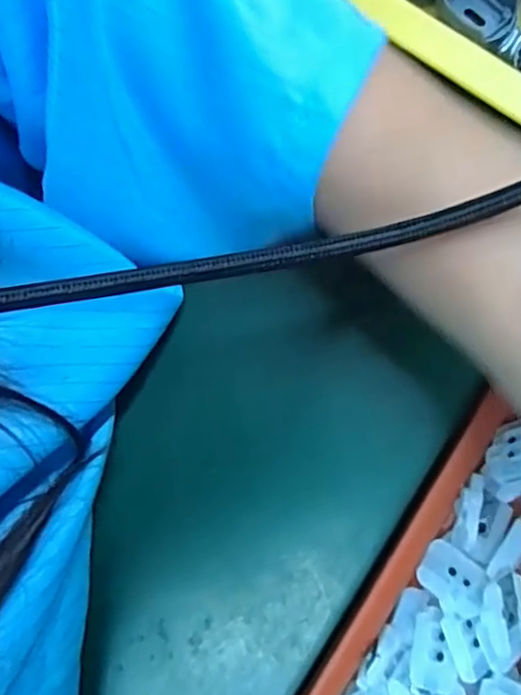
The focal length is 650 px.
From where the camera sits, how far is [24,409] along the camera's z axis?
7.37 inches

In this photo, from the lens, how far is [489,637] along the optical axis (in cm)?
20.0

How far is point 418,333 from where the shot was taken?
0.232 metres

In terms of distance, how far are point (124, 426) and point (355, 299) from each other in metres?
0.093

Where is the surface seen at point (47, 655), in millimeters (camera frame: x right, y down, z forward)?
(-56, 83, 207)

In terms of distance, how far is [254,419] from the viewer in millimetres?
250

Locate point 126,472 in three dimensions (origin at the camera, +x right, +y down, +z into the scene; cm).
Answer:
(-4.5, 4.2, 25.1)

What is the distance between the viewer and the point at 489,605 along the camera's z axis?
197 millimetres

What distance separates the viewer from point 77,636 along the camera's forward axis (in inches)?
8.61

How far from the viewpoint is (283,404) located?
24.8 cm

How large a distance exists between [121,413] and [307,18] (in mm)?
148

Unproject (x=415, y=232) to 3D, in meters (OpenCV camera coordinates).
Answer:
(0.036, -0.027, 0.142)

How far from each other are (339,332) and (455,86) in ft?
0.315

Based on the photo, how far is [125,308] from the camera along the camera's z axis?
20.7 cm

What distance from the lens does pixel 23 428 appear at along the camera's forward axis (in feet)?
0.615
